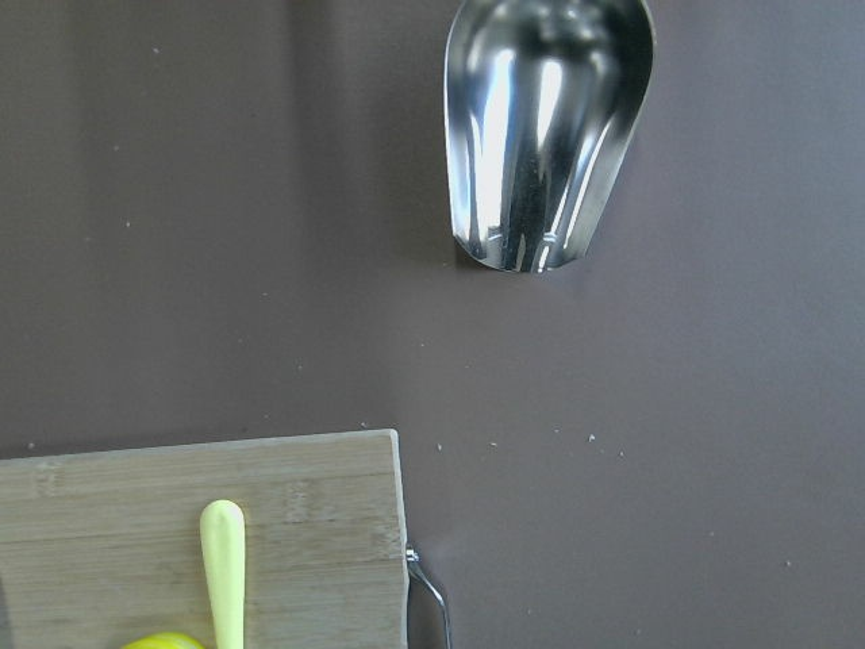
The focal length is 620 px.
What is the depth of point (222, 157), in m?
0.339
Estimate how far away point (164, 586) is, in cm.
32.6
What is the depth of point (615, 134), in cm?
29.9
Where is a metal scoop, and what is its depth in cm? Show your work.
Location: (545, 75)
Opposite edges: (448, 135), (631, 135)
Size in pixels = 631 - 448 = 183 px
Real size: about 8.8 cm
Distance = focal length * real size / size in pixels = 620 * 8.8 / 183 = 29.8 cm
